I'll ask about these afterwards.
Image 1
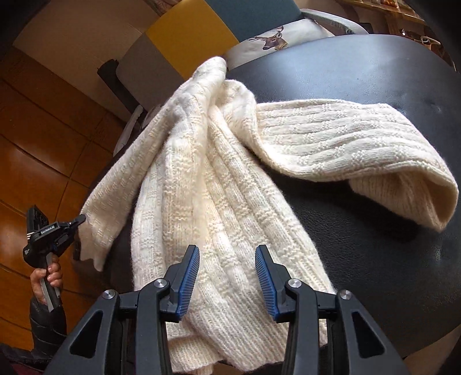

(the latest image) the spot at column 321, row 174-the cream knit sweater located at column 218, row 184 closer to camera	The spot at column 321, row 174.
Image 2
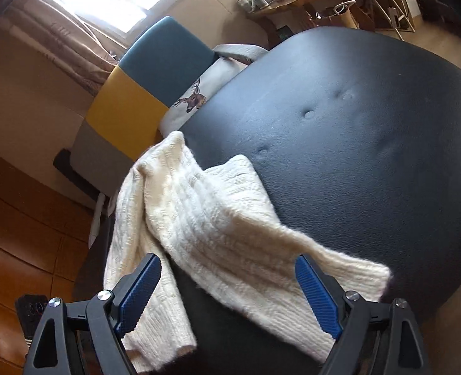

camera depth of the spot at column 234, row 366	13 centimeters.
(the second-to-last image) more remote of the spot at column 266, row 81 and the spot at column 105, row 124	The spot at column 105, row 124.
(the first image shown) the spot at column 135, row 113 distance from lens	94 centimeters.
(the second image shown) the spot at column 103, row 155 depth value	100 centimeters.
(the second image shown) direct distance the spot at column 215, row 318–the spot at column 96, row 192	138 centimeters.
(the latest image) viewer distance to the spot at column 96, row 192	117 centimeters.
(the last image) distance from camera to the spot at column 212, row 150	34 centimeters.
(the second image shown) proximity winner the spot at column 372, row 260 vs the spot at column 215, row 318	The spot at column 372, row 260.
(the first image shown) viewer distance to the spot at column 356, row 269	11 centimeters.
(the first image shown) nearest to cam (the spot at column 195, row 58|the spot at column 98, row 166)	The spot at column 195, row 58.
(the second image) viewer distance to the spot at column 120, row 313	6 centimeters.
